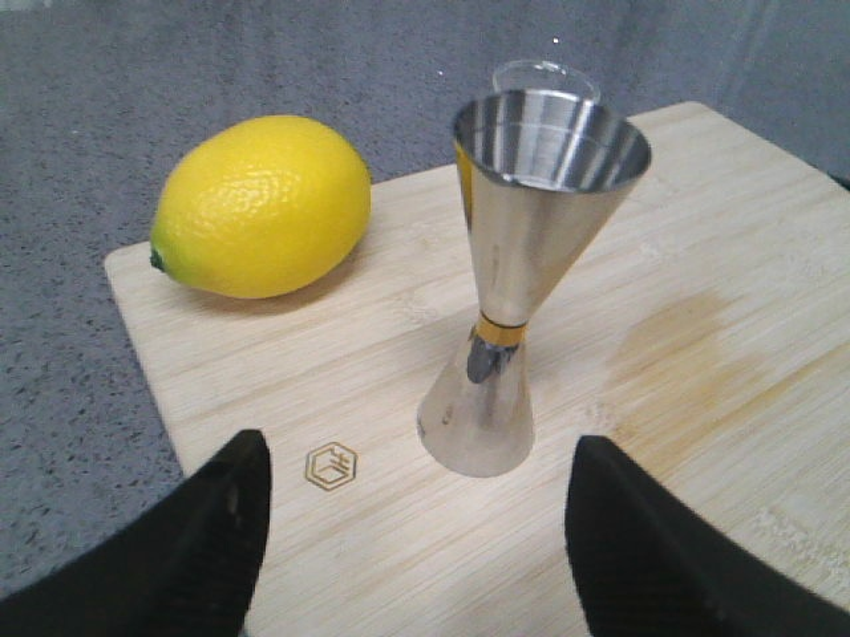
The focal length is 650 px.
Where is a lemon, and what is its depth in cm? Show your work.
Pixel: (263, 206)
Edges: (158, 207), (369, 207)
Size in the image = 369 − 158 = 211 px
True size ≈ 7.8 cm
Distance from the camera = focal length × true size ÷ size in the image = 650 × 7.8 ÷ 211 = 24.0 cm
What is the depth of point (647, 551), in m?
0.082
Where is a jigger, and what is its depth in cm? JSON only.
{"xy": [550, 159], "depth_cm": 16.8}
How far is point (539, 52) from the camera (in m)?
0.531
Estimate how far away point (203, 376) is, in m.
0.237
